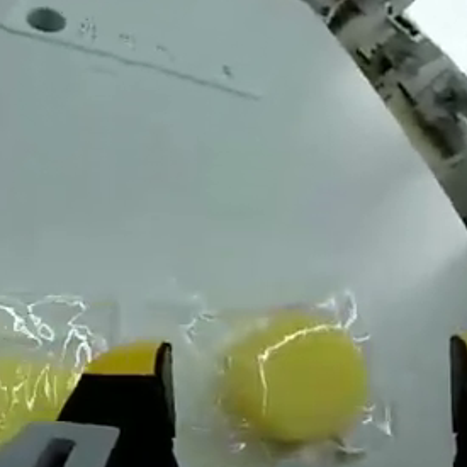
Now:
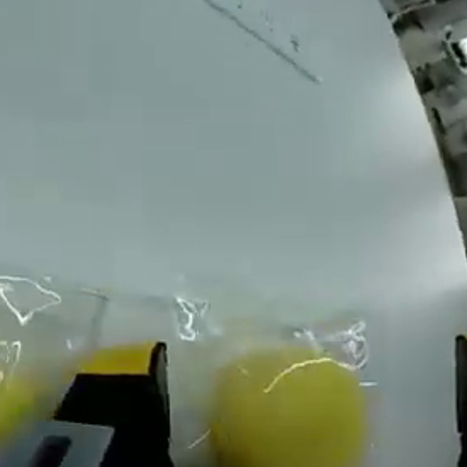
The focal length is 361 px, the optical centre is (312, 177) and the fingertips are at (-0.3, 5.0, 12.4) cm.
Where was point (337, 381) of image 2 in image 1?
[332, 345]
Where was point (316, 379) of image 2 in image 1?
[312, 345]
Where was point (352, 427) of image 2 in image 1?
[352, 383]
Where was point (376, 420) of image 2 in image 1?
[373, 370]
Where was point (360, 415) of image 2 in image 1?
[358, 371]
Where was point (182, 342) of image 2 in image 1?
[188, 333]
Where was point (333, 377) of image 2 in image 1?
[328, 342]
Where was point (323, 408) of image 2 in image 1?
[322, 371]
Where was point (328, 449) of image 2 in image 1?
[331, 406]
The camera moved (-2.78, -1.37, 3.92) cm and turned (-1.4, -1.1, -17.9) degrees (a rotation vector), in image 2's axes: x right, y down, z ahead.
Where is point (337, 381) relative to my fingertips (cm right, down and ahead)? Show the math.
In image 1: (332, 345)
Lens distortion: too large to triangulate
Depth ~ 15.8 cm
Right of the camera ~ 1.2 cm
Down from the camera ~ 10.1 cm
From the fingertips = (right, down, depth) - fingertips = (1.2, 10.1, 15.8) - (-0.3, 5.0, 12.4) = (1.5, 5.1, 3.4) cm
Is that point where the fingertips would close? no
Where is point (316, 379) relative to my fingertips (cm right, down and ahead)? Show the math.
In image 1: (312, 345)
Lens distortion: too large to triangulate
Depth ~ 14.8 cm
Right of the camera ~ 0.2 cm
Down from the camera ~ 9.4 cm
From the fingertips = (right, down, depth) - fingertips = (0.2, 9.4, 14.8) - (-0.3, 5.0, 12.4) = (0.5, 4.4, 2.4) cm
Is that point where the fingertips would close? no
